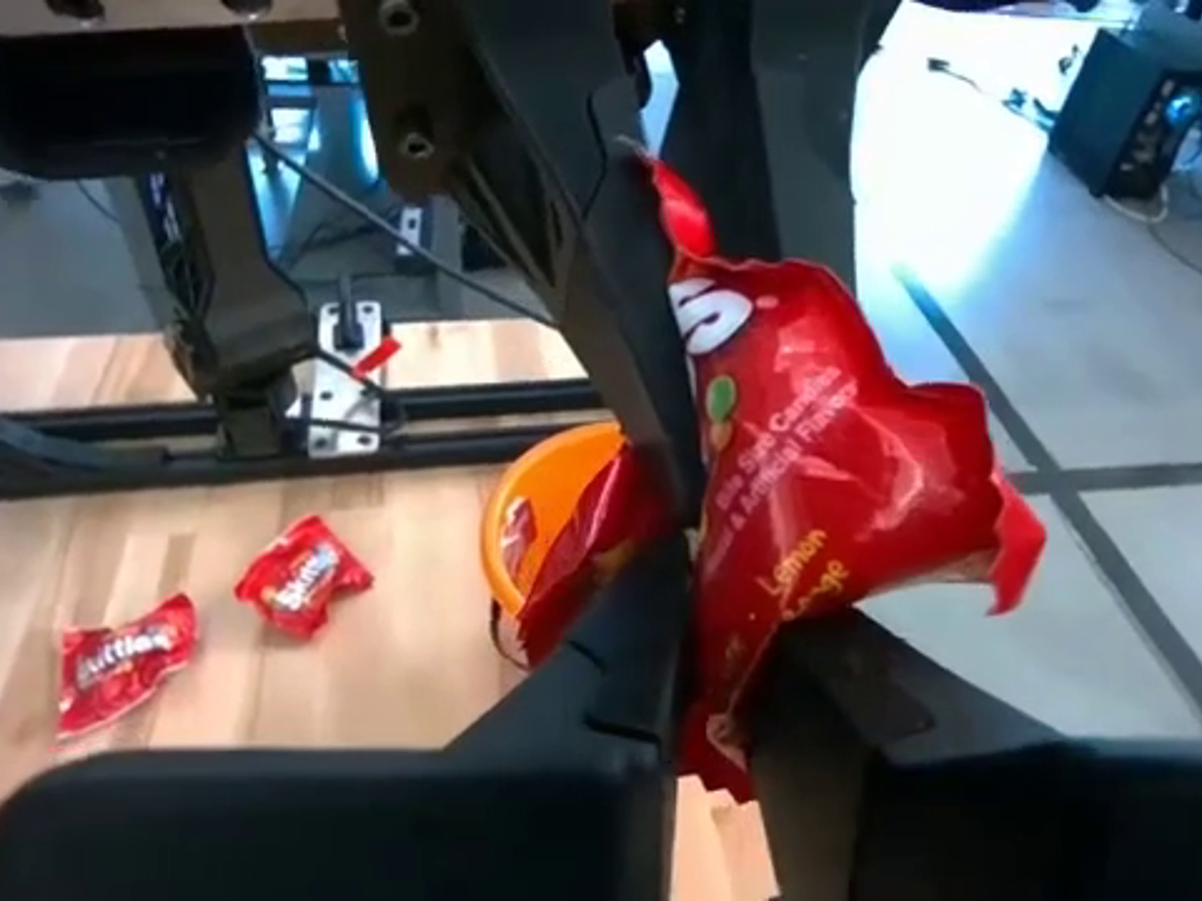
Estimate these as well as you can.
Report the depth value at the red candy packet @ x=116, y=659. (in centimetres) Leave out the unit.
Answer: 47.0
For my lab report, what is the width of the red candy packet @ x=116, y=659? (in centimetres) Leave out the unit.
Answer: 4.8
